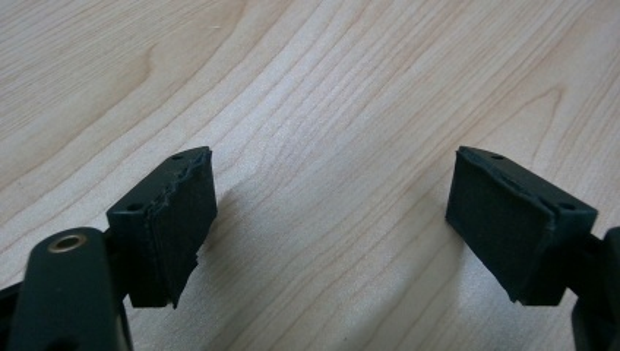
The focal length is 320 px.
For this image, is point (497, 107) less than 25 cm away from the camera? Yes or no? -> Yes
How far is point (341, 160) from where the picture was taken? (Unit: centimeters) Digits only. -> 11.3
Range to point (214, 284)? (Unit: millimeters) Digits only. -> 96
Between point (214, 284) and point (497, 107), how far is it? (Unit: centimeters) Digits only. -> 12.1
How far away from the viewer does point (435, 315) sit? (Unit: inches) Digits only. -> 3.6
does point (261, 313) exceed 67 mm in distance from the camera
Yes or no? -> Yes
